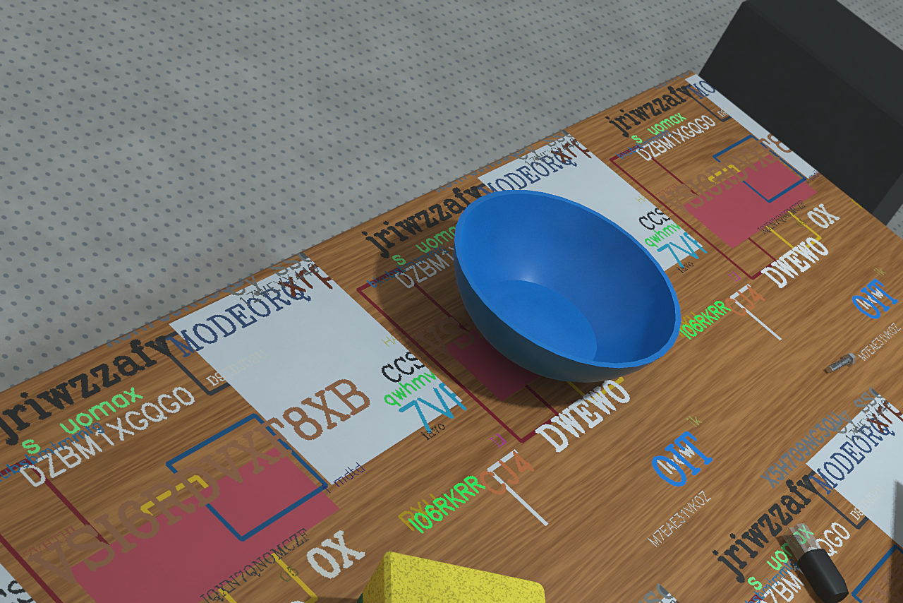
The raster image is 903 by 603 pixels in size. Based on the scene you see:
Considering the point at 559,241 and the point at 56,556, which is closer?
the point at 56,556

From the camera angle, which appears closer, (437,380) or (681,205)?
(437,380)

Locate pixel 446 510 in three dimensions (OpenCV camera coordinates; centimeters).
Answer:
(-0.2, 9.1, 68.5)

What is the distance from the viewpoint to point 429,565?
24.16 inches

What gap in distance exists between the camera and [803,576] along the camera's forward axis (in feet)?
2.441

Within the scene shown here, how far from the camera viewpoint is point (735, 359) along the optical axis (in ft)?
2.772

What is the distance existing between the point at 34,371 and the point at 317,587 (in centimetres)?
90.7

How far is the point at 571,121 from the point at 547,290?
1.354 metres

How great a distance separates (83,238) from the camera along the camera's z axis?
162.1 centimetres

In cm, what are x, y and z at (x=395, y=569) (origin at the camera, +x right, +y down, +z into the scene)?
(-2.2, 10.3, 60.6)

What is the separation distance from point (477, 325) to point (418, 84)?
4.417ft

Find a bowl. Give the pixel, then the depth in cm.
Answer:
[562, 287], 81.9 cm

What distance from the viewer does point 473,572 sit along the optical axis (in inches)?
24.40

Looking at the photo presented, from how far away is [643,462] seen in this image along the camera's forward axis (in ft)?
2.486

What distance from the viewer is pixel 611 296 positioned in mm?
814

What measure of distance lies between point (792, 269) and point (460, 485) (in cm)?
31.9

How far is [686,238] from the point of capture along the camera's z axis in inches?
35.80

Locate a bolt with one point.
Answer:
(842, 362)

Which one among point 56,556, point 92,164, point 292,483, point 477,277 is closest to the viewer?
point 56,556
